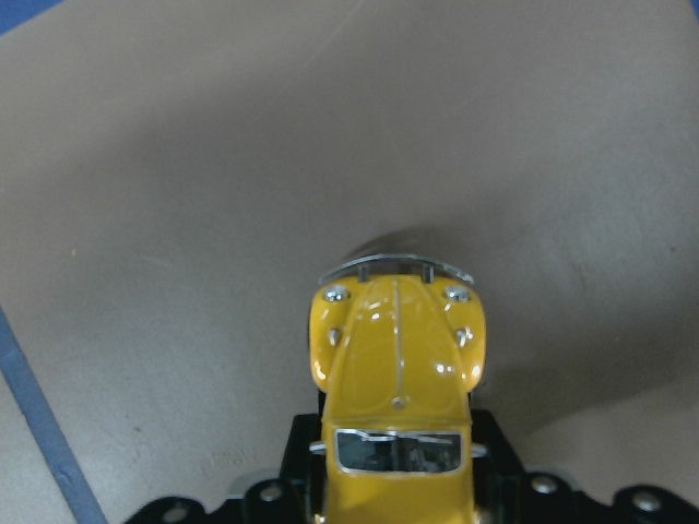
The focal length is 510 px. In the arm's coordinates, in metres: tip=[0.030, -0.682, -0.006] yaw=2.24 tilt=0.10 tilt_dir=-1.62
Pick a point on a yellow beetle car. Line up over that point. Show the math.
Yellow beetle car: at (395, 382)
Where the gripper would land: (391, 445)
Offset right in the image ≈ 0.001 m
Offset up in the image ≈ 0.031 m
Image right, in the arm's axes = (cos(yaw), sin(yaw)) = (cos(2.24), sin(2.24)) = (-0.620, 0.784)
Image up, in the arm's axes = (-sin(yaw), cos(yaw)) = (-0.784, -0.620)
Move = offset right * image right + offset up * image up = 0.001 * (-0.620, 0.784) + 0.031 * (-0.784, -0.620) = (-0.025, -0.018) m
Target = tip + move = (0.030, -0.682) + (-0.025, -0.018) = (0.005, -0.700) m
Length of the move = sqrt((-0.025)^2 + (-0.018)^2) = 0.031 m
Already lined up (within 0.02 m)? 0.031 >= 0.02, so no
